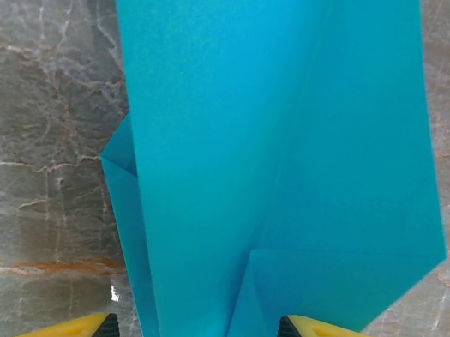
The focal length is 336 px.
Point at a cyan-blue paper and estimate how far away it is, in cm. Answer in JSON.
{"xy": [263, 171], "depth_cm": 10.0}
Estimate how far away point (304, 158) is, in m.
0.103
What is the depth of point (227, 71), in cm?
8.6
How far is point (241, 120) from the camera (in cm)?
9.2
